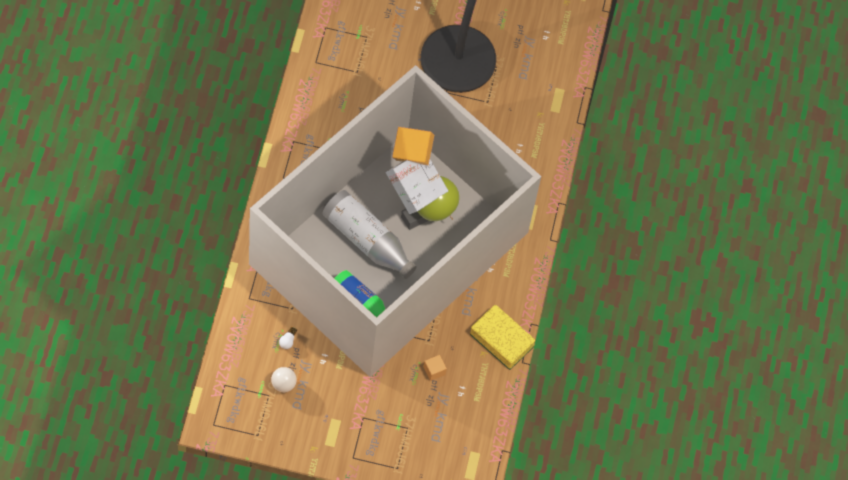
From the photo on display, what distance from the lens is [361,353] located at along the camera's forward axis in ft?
14.938

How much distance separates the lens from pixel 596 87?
219.49 inches

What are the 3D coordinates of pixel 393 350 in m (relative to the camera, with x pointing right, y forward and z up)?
(-0.053, 4.597, -0.191)

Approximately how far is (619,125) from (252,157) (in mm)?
765

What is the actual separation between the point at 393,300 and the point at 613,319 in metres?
0.808

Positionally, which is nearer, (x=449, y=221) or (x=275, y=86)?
(x=449, y=221)

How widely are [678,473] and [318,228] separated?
96.9cm

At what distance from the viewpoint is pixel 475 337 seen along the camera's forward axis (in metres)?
4.637

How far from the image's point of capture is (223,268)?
533.7 cm

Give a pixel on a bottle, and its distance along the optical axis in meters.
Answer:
(368, 233), 4.654 meters

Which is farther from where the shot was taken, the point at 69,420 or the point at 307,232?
the point at 69,420

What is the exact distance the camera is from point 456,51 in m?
4.848

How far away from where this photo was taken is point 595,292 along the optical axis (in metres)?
5.369

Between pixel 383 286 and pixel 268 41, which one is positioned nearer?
pixel 383 286

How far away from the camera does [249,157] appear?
214.53 inches

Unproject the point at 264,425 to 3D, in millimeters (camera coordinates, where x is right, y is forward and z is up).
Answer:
(-272, 4550, -317)

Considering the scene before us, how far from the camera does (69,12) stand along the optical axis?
5569mm

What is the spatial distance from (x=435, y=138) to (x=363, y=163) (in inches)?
5.34
